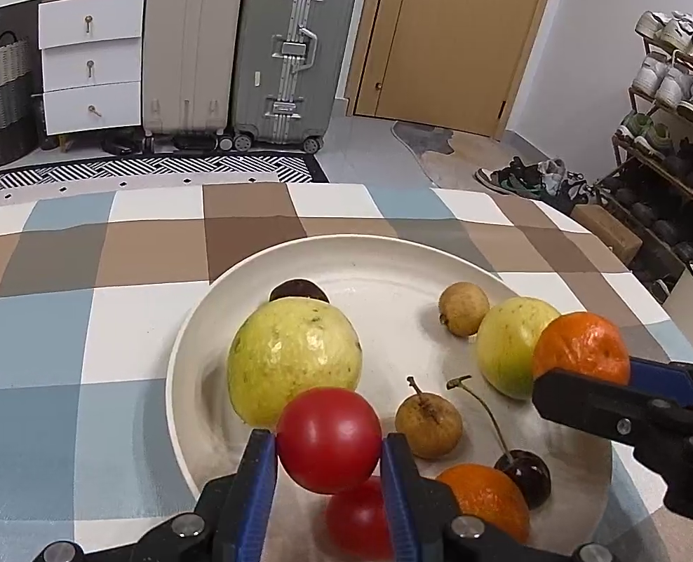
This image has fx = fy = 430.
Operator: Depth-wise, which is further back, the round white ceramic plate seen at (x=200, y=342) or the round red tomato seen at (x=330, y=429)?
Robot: I think the round white ceramic plate.
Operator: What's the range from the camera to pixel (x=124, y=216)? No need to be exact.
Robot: Roughly 26 cm.
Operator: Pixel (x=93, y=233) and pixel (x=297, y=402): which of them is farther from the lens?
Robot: Probably pixel (x=93, y=233).
